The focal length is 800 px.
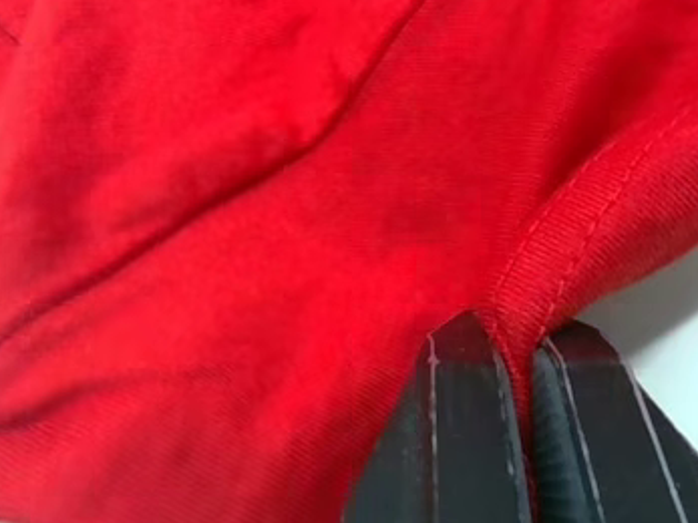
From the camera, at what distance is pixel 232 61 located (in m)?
0.13

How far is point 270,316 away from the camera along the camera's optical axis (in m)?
0.10

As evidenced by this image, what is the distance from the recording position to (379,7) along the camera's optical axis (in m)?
0.12

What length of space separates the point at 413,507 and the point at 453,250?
0.151 feet

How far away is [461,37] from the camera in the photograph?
0.11m

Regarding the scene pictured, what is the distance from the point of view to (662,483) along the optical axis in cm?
6.3

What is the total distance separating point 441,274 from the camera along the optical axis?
101mm

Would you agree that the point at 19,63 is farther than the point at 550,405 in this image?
Yes

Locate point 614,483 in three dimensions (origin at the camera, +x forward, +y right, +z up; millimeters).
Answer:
(63, 22, -18)

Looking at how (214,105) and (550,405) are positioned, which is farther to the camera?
(214,105)

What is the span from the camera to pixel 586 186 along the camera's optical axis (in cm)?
8.9

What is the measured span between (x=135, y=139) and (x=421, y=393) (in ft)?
0.22

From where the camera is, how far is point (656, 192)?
84 mm

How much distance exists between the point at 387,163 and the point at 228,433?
43 millimetres

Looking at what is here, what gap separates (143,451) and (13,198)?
0.146ft

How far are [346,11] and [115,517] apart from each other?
80 mm

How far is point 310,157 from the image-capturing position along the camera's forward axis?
0.12m

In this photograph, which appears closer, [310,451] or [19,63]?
[310,451]

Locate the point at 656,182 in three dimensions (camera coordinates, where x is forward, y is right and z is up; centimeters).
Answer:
(8.5, 3.4, 0.9)

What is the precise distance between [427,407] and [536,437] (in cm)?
1.2

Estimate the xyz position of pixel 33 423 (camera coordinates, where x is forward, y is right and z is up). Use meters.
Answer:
(0.103, -0.040, -0.020)
